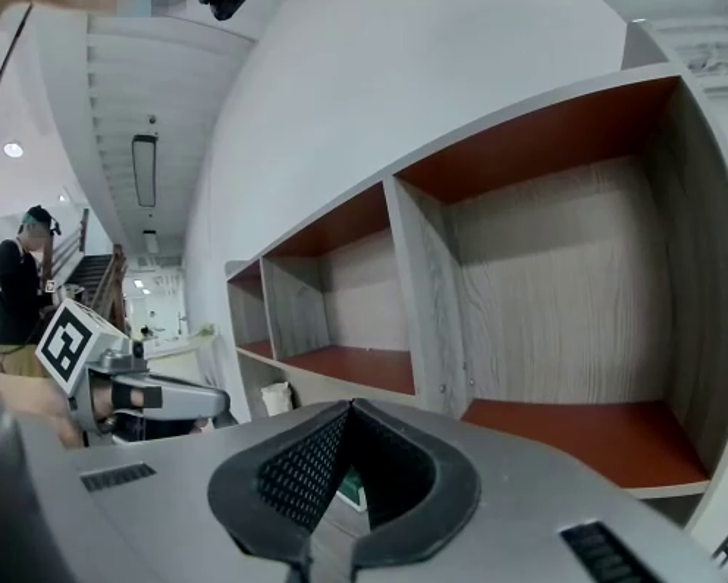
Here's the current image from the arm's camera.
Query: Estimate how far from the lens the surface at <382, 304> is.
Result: approx. 15.2 inches
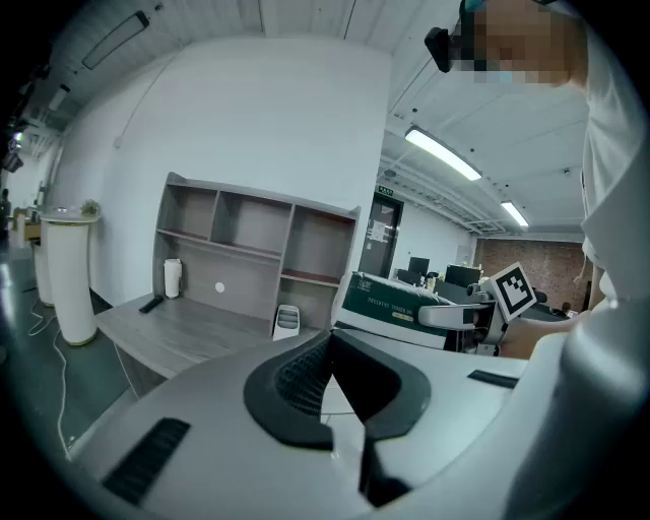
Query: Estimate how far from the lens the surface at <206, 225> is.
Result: approx. 24.9 inches
